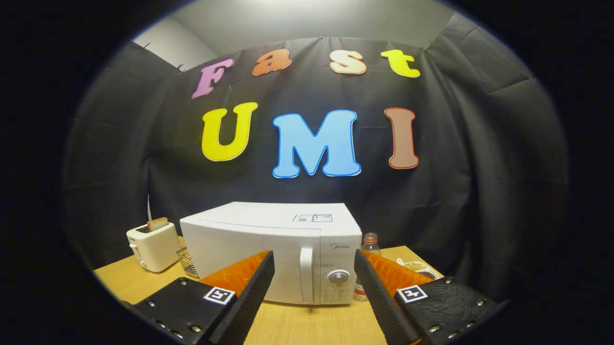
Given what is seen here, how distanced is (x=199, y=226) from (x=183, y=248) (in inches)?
11.32

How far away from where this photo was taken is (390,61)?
643mm

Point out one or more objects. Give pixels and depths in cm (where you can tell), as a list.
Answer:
- shut microwave [284,271]: 26.9 cm
- table [301,331]

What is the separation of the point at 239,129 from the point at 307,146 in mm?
327

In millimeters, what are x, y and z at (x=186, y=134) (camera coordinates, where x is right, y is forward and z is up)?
(-655, 759, 246)

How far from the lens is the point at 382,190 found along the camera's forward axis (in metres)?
0.618

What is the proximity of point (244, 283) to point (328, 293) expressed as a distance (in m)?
0.282

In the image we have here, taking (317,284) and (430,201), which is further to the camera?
(430,201)

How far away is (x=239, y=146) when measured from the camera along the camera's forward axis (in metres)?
0.717

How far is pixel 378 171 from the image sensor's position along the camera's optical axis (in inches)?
24.56

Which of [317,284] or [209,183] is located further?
[209,183]

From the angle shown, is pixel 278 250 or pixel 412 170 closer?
pixel 278 250

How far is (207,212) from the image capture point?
0.389m

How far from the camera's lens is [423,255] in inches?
21.86

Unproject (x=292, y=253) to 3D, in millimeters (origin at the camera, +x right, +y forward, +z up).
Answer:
(-26, 267, -158)

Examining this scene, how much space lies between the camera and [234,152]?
0.717 metres

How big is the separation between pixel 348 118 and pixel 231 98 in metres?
0.590

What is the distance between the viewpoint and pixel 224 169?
71.7cm
